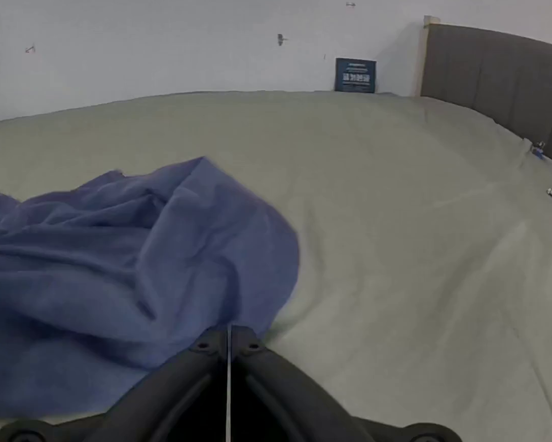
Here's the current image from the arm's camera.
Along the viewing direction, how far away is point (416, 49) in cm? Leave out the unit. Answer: 97.4
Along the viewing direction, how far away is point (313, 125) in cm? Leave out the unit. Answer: 57.8
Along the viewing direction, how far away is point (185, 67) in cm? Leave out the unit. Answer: 89.1
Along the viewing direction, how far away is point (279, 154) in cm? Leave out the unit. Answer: 45.1
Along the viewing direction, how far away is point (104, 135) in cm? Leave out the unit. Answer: 52.8
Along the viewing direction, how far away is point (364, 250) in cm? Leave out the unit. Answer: 28.2
